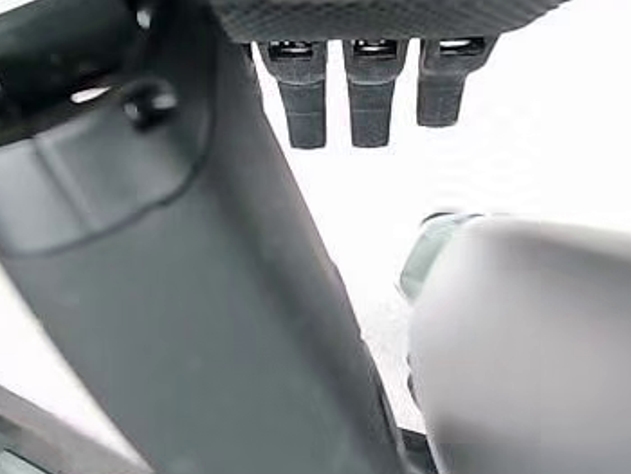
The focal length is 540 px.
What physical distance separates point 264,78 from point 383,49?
0.113 m

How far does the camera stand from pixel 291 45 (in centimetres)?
11.6

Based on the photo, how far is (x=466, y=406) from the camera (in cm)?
17.0

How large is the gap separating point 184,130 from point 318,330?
0.032 meters

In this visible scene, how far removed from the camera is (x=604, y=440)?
90 mm

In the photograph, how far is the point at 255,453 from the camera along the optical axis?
71 millimetres

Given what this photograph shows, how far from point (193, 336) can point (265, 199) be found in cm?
1.7

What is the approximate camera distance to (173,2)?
0.192 feet

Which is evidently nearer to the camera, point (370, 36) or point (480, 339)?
point (370, 36)

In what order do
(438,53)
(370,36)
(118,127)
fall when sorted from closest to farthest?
(118,127), (370,36), (438,53)

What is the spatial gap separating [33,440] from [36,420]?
0.85 inches

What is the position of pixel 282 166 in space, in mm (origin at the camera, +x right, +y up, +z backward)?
(-4, 9, -67)

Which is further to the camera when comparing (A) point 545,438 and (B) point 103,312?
(A) point 545,438

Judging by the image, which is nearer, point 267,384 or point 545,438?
point 267,384

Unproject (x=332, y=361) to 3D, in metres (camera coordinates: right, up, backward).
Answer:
(0.002, -0.017, -0.074)

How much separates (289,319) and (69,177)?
3.1 cm

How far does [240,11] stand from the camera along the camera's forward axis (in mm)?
78

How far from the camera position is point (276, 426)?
0.232ft

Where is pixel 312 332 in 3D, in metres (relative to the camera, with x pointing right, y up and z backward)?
(-0.001, -0.012, -0.070)

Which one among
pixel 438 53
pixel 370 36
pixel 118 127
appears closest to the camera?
pixel 118 127

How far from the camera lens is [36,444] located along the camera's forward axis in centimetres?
63.1

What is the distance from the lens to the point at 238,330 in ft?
0.207

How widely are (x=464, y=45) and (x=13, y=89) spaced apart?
101 millimetres
